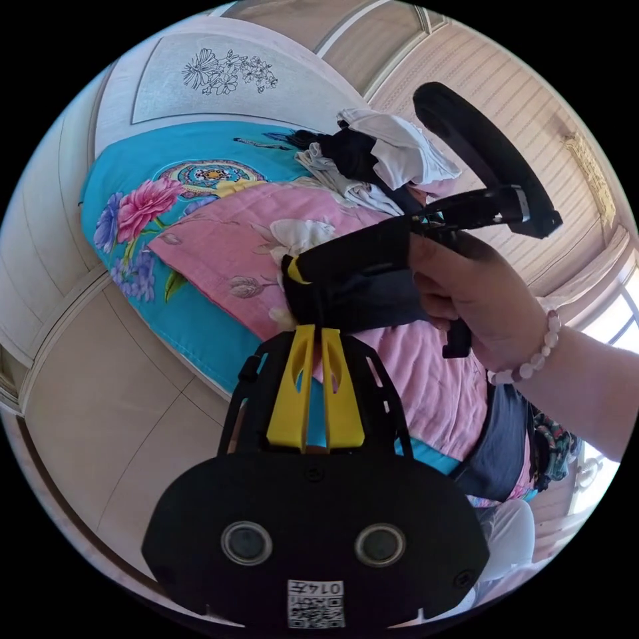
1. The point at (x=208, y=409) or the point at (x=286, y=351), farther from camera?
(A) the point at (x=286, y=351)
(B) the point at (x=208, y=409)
B
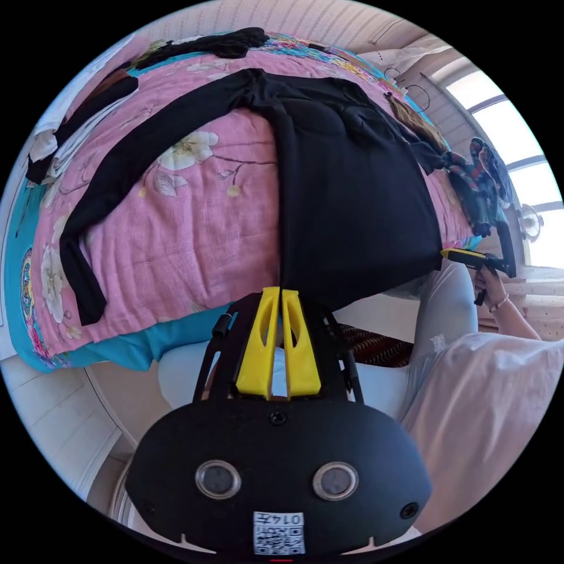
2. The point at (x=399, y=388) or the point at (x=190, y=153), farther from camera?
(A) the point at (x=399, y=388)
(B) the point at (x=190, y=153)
A
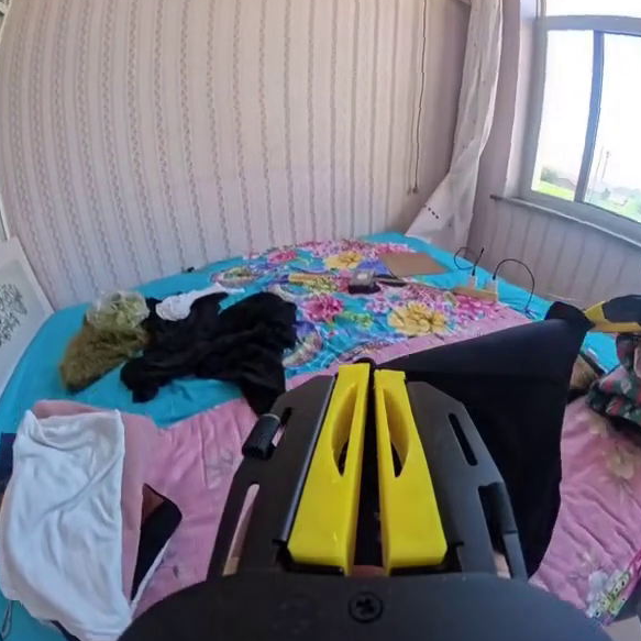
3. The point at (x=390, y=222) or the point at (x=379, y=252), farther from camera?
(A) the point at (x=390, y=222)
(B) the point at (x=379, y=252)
A
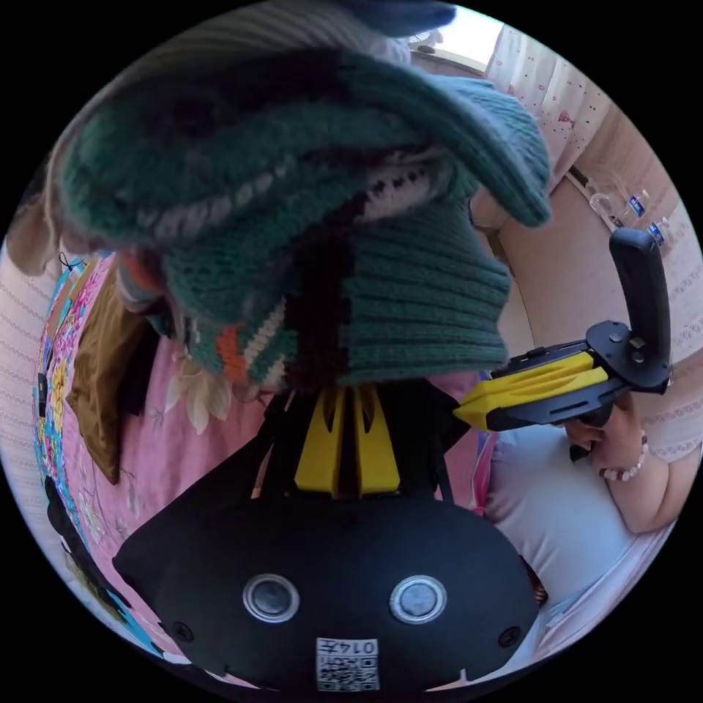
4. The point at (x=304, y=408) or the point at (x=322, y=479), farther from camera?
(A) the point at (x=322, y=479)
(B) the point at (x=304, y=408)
B
